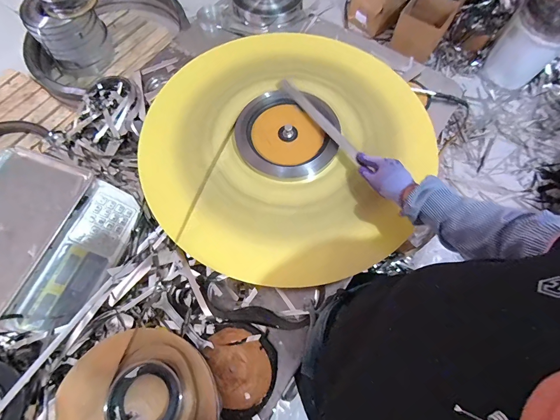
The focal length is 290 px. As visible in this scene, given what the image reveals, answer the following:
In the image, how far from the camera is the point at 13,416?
0.521 meters

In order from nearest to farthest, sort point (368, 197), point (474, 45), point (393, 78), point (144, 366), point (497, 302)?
point (497, 302) < point (144, 366) < point (368, 197) < point (393, 78) < point (474, 45)

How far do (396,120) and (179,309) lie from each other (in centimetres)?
69.6

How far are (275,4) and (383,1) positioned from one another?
1203 millimetres

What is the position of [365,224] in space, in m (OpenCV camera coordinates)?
(0.193, 0.033, 0.652)

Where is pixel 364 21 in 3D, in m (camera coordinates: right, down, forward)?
(0.572, -1.283, 1.962)

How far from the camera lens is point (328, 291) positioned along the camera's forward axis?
0.639 metres

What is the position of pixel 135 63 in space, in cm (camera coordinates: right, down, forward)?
(-84.7, -85.9, 169.5)

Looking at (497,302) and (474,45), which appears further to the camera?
(474,45)

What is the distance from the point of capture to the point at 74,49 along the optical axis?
159.0 cm

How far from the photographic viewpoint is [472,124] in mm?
1789

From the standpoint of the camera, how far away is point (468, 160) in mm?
1705

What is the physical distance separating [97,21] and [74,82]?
380 millimetres

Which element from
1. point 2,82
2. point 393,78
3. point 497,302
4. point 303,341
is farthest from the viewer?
point 2,82

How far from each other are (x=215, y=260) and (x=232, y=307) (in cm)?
11.8

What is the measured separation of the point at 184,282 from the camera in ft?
2.064

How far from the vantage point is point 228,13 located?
984mm

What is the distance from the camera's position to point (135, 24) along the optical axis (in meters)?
1.823

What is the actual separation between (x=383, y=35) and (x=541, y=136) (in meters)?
1.182

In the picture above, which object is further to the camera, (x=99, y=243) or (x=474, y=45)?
(x=474, y=45)

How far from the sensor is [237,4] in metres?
0.977

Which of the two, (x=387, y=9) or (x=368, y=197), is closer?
(x=368, y=197)

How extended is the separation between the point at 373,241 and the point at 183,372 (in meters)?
0.461
